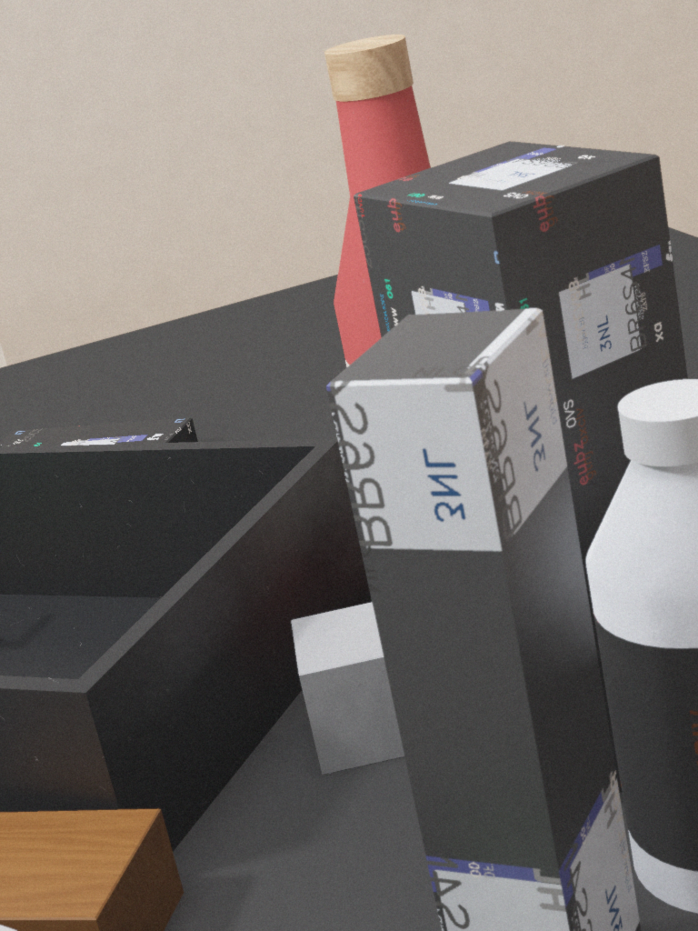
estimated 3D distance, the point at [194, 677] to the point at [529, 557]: 21.9cm.
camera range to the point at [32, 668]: 71.4cm.
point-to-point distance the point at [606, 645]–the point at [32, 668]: 31.9cm.
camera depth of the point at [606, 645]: 47.4cm.
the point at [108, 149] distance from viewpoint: 371.4cm.
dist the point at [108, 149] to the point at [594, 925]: 343.1cm.
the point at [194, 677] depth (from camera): 58.5cm.
